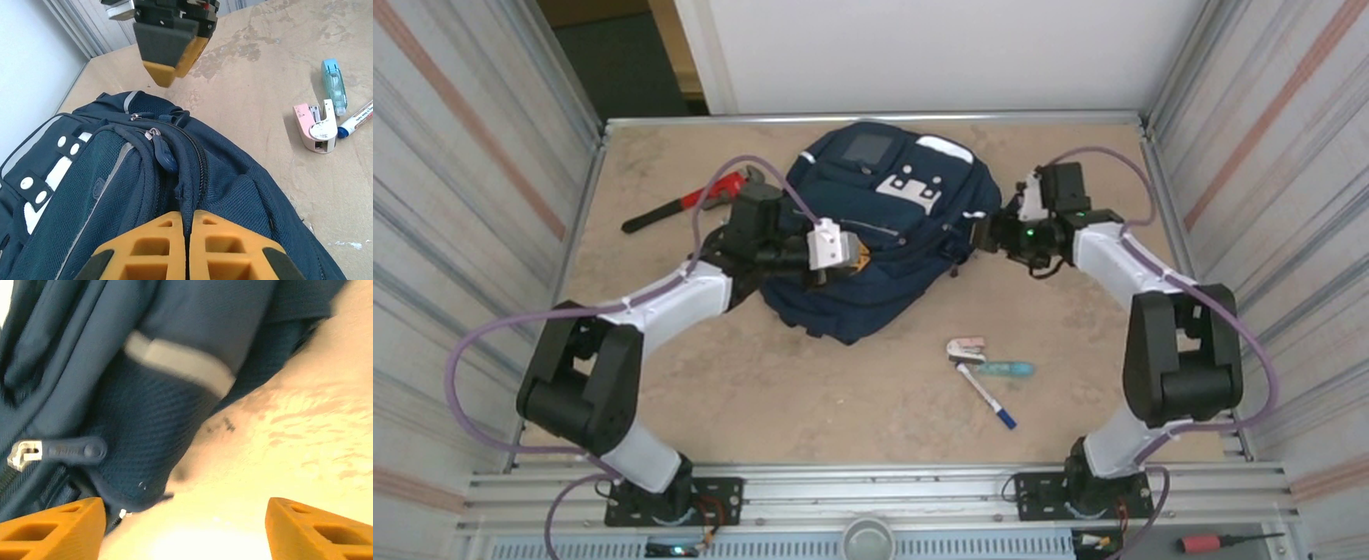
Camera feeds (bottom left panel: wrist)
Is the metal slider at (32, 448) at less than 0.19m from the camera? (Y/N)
Y
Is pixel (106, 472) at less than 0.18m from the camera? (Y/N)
Y
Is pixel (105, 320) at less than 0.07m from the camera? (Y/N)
N
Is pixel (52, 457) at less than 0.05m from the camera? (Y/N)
N
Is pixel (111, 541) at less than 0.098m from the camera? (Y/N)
N
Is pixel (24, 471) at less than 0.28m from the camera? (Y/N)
Y
